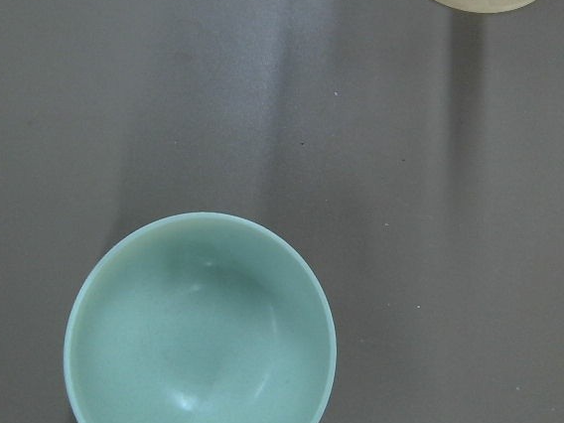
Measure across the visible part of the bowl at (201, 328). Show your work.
Actual size ≈ 13.2 cm
Edges: (69, 321), (332, 321)
Apparent size = 332 − 69 = 263 px
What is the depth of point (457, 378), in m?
0.284
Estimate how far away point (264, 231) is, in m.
0.242
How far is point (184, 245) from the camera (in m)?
0.264
